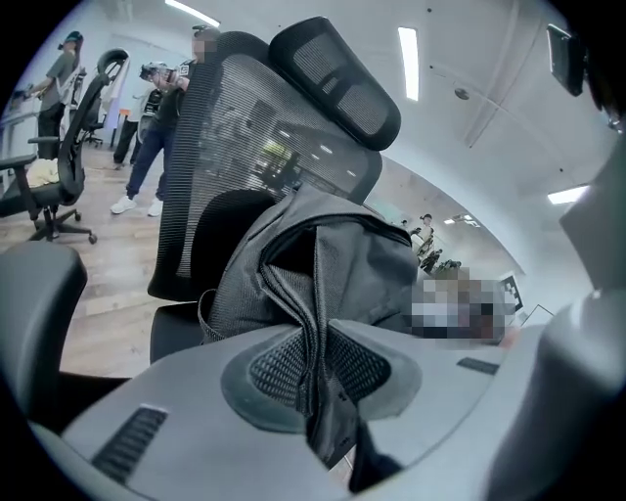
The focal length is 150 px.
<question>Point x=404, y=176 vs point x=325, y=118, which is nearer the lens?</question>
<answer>Point x=325, y=118</answer>
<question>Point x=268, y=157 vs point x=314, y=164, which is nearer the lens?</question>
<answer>Point x=268, y=157</answer>
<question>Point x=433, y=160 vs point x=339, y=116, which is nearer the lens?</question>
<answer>Point x=339, y=116</answer>
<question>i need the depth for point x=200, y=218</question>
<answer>20.7 cm</answer>
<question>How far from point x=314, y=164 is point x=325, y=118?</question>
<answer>11.3 cm</answer>
